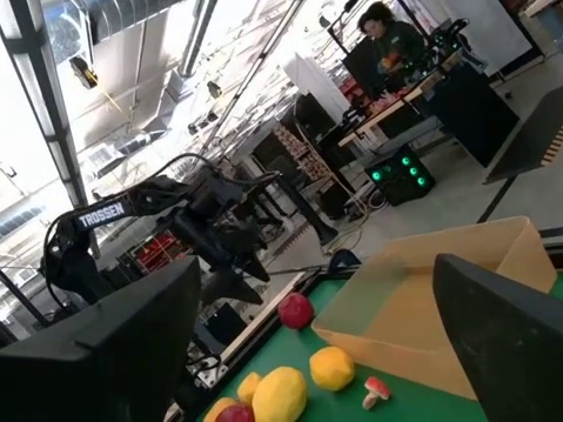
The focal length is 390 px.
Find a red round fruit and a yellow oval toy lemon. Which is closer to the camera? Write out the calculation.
Red round fruit: at (294, 309), depth ≈ 72.5 cm
Yellow oval toy lemon: at (330, 362), depth ≈ 48.2 cm
Compare the depths: 48.2 < 72.5
Closer: yellow oval toy lemon
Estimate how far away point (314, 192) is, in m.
4.677
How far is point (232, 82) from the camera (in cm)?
520.0
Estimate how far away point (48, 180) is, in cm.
471.3
